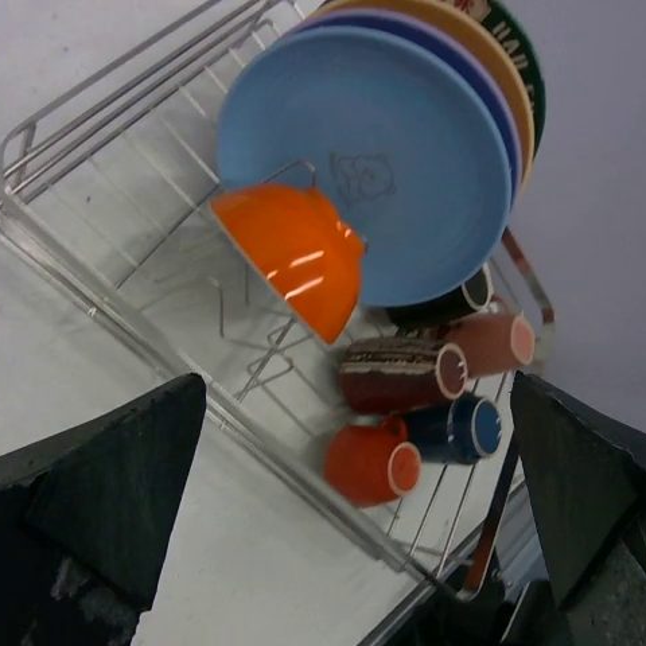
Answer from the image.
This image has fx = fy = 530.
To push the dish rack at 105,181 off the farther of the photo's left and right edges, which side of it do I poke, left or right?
left

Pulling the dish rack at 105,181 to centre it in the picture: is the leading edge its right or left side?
right

